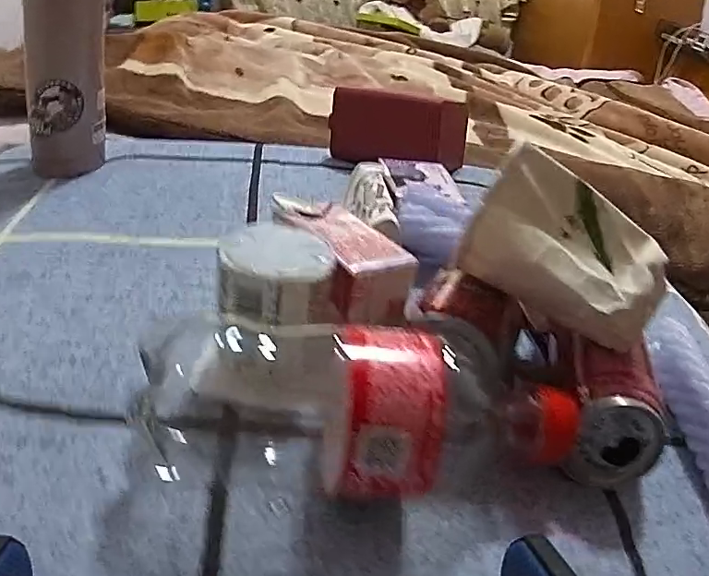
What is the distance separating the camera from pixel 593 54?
1.966 metres

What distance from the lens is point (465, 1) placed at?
98.52 inches

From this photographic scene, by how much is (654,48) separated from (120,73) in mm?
2068

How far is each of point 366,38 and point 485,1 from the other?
126.5 cm

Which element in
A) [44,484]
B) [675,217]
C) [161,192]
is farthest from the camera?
[675,217]

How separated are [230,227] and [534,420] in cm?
23.7

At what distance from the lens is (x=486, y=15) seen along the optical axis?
8.236 ft

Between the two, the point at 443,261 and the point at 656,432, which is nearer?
the point at 656,432

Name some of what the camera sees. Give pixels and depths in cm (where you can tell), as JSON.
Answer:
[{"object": "clear plastic bottle", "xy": [310, 404]}, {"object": "grey tumbler", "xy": [63, 63], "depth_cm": 36.9}, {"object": "dark red box", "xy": [398, 123], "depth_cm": 46.2}, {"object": "small pink carton", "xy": [356, 275], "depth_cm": 23.2}, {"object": "round tub", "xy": [273, 284], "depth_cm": 20.6}]

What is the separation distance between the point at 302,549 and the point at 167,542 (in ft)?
0.146

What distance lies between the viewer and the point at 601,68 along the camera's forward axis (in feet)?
6.548

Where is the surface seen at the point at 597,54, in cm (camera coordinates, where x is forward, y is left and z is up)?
(196.3, -97.2, 93.7)

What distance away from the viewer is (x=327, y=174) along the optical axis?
466 mm

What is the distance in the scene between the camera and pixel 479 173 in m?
0.531

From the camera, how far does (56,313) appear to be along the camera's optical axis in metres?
0.258

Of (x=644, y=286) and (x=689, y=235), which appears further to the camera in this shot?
(x=689, y=235)

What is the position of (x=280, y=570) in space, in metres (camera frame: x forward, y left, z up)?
(0.162, 0.022, -0.088)

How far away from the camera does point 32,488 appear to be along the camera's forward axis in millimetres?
169
